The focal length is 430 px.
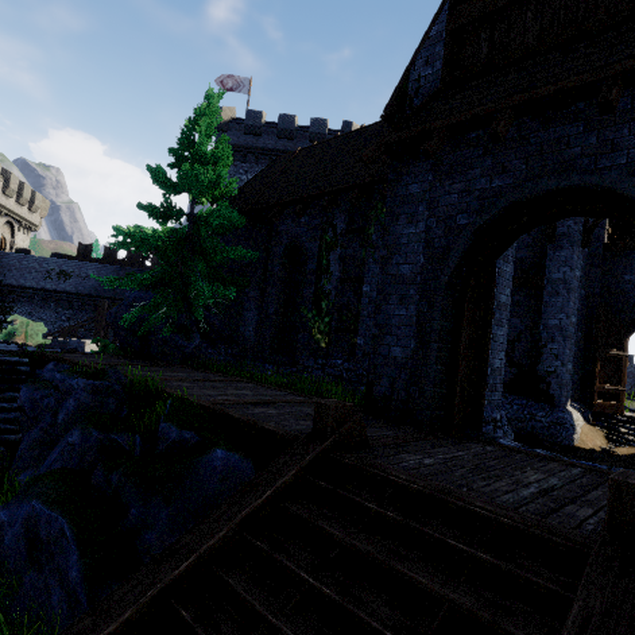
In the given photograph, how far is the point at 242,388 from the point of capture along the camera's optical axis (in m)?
9.67

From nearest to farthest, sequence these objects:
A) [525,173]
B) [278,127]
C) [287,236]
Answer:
[525,173] → [287,236] → [278,127]

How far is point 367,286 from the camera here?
39.6 feet

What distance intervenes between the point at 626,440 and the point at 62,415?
51.0 ft

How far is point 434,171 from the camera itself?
7.54 m

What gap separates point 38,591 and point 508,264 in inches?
390

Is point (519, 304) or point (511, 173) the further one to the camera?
point (519, 304)

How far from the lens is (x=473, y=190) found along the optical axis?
22.8ft

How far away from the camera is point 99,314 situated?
3274 centimetres

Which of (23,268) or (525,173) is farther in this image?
(23,268)

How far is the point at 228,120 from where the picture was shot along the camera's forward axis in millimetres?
34175

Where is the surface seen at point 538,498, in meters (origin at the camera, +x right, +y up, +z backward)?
(2.12, -1.72, -4.02)

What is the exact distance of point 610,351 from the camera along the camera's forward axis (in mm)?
14216

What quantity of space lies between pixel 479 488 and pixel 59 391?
23.6ft

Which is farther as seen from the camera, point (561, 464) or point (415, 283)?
point (415, 283)

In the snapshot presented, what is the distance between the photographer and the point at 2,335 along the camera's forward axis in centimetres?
2072

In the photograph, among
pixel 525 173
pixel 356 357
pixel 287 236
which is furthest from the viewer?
pixel 287 236

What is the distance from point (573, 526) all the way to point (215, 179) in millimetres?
13244

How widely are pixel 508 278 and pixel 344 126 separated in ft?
92.0

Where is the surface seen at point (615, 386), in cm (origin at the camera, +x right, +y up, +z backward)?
(1016, -233, -1423)

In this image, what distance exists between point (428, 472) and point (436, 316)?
2.99 metres

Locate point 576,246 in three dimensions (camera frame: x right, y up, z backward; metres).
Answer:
(8.19, 2.26, -13.25)

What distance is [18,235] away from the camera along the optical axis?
134ft
